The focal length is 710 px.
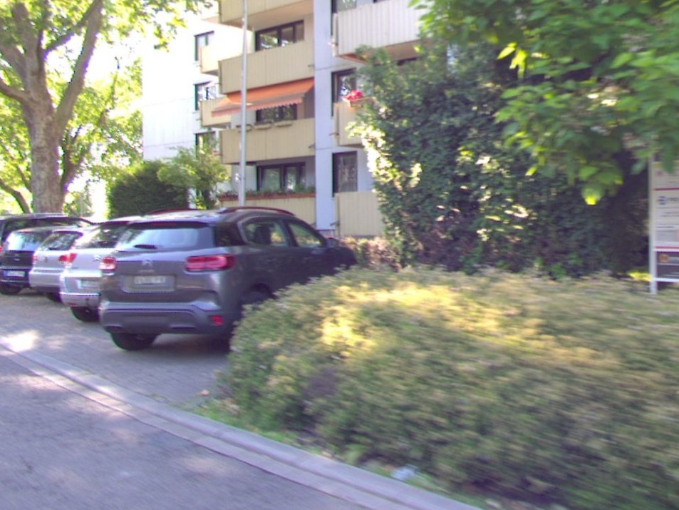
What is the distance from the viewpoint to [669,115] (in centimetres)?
675

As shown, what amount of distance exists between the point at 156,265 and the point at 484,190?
5.96 meters

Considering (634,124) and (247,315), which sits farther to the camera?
(247,315)

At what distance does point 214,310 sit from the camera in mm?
8101

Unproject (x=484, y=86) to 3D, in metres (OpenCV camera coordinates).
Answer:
(2.85, -3.21, 13.61)

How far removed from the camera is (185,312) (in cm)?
814

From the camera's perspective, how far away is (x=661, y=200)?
31.9 ft

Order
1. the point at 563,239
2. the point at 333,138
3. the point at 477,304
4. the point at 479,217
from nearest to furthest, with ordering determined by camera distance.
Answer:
1. the point at 477,304
2. the point at 563,239
3. the point at 479,217
4. the point at 333,138

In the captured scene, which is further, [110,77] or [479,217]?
[110,77]

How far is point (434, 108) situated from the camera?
43.3ft

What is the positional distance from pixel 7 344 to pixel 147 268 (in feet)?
11.2

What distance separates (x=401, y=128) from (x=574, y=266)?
191 inches

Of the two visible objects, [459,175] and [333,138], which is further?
[333,138]

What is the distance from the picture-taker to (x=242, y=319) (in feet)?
24.3

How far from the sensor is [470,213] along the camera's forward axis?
43.7 feet

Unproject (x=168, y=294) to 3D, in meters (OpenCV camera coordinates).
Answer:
(-1.81, 0.40, 8.20)

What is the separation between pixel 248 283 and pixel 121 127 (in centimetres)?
5614

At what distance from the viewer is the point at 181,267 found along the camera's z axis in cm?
819

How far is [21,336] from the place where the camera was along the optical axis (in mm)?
11521

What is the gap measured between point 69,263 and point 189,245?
138 inches

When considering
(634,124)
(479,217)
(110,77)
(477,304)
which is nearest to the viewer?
(477,304)

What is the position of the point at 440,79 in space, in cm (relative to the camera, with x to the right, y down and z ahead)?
(192, -325, 1330)

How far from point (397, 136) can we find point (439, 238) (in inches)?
91.0
